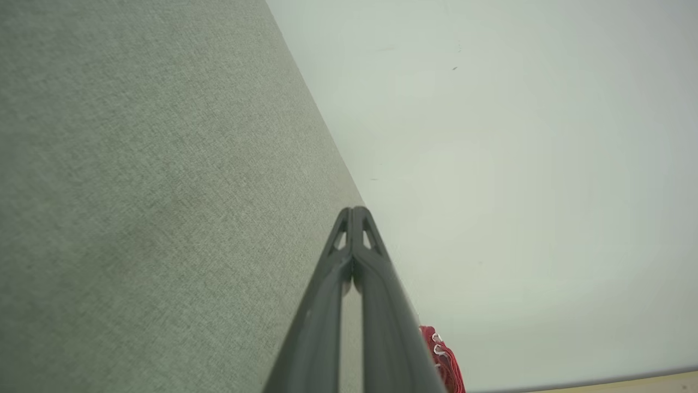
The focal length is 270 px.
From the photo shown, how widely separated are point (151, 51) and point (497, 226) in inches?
31.19

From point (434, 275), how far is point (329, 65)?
2.192ft

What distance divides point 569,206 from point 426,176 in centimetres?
38.7

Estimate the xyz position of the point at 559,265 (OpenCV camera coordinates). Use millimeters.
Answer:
(637, 177, 779)

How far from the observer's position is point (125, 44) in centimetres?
16.2

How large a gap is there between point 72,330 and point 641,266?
1206mm

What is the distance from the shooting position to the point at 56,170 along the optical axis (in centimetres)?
11.5

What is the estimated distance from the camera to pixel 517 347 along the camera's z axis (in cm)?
93.0

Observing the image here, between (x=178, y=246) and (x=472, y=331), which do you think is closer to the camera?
(x=178, y=246)

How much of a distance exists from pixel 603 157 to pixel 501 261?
367 mm

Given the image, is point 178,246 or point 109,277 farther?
point 178,246

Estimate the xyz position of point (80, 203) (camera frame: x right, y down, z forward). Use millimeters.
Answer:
(-130, -2, 121)

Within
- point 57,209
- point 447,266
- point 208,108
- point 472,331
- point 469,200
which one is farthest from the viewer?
point 472,331

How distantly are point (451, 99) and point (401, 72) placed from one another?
4.83 inches

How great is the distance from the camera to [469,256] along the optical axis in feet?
2.589

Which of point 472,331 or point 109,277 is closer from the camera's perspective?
point 109,277

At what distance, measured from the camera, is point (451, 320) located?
3.115 ft

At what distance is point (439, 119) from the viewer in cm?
58.7

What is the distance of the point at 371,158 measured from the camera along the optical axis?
64.5cm

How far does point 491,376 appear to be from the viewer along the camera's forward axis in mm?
1001

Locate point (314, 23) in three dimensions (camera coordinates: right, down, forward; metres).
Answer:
(-0.068, -0.356, 0.503)

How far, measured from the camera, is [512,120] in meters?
0.576

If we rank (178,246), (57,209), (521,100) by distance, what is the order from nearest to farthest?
(57,209) < (178,246) < (521,100)
